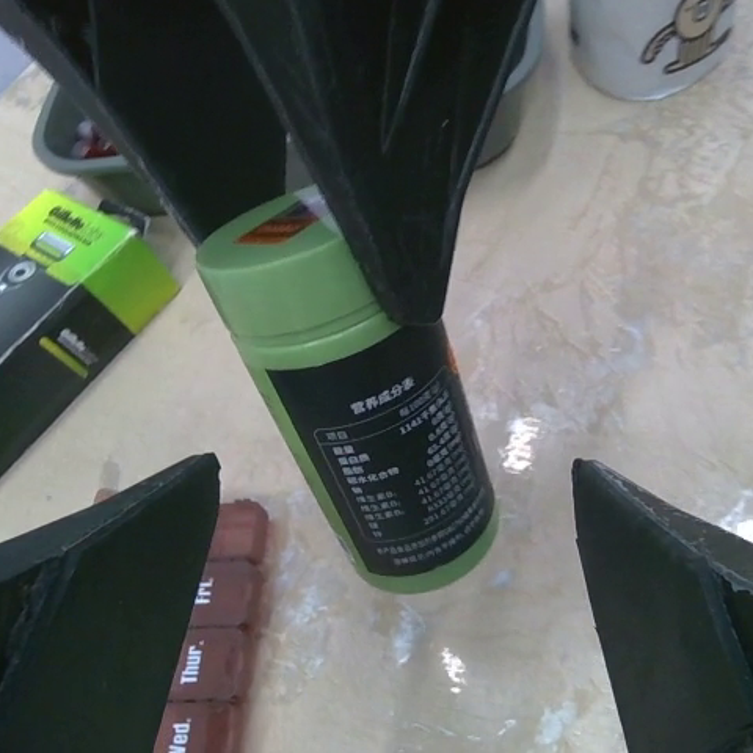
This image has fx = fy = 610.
(1) Robot gripper question: is the round green lid within 0.029 m of the fingertips in a straight line? (yes/no)
Solution: No.
(2) Is the green pill bottle off the gripper's direction of travel by a distance of at most 0.04 m? (yes/no)
Solution: Yes.
